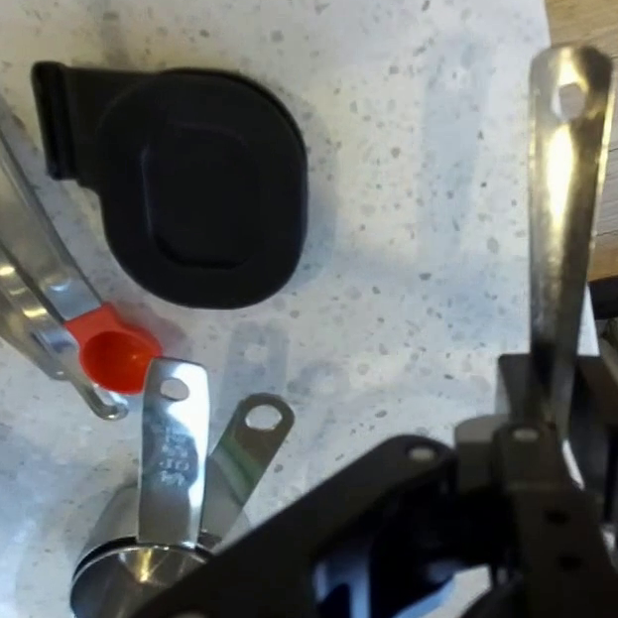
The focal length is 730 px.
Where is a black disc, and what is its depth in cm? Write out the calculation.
Pixel: (204, 188)
Edges: (164, 300), (172, 69)
Span in pixels = sqrt((172 - 164)^2 + (300 - 69)^2) = 231 px
Physical span ≈ 6.2 cm
Distance from the camera = focal length * physical span / span in pixels = 730 * 6.2 / 231 = 19.6 cm
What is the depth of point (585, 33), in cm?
104.8
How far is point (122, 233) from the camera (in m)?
0.192
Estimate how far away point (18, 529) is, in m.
0.264
